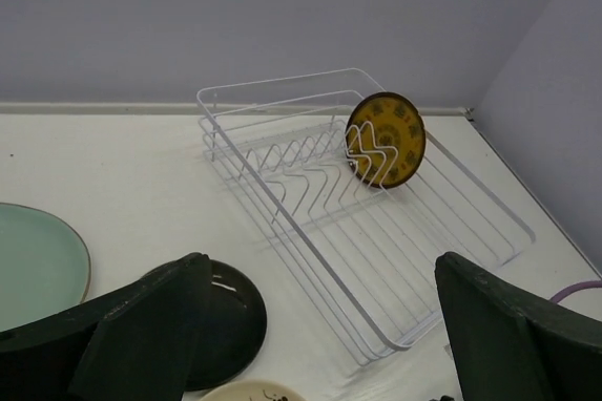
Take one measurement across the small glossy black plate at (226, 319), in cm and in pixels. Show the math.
True size ≈ 12.5 cm
Edge pixels: (221, 383), (242, 273)
Size in the image = sqrt((242 - 221)^2 + (383 - 273)^2) = 112 px
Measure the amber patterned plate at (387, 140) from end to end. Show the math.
True size ≈ 15.0 cm
Edge pixels: (381, 92), (390, 188)
Size in the image = sqrt((390 - 381)^2 + (188 - 92)^2) = 96 px
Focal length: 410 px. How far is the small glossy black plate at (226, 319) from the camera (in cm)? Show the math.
Depth = focal length * true size / size in the image = 410 * 12.5 / 112 = 45.8 cm
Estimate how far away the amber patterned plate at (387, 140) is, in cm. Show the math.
Depth = focal length * true size / size in the image = 410 * 15.0 / 96 = 64.1 cm
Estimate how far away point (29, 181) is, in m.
0.484
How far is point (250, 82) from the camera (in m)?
0.690
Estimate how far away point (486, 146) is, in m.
0.906
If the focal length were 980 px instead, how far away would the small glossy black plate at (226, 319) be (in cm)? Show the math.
Depth = focal length * true size / size in the image = 980 * 12.5 / 112 = 109.4 cm
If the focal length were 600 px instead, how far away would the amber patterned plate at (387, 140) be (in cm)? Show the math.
Depth = focal length * true size / size in the image = 600 * 15.0 / 96 = 93.8 cm
